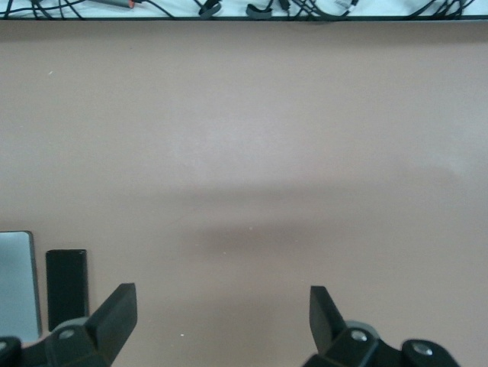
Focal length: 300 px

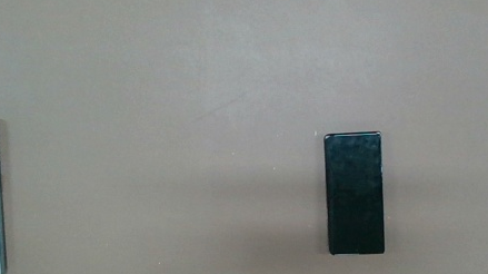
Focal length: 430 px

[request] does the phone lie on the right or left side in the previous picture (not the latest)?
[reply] left
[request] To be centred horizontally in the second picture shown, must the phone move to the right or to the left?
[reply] left
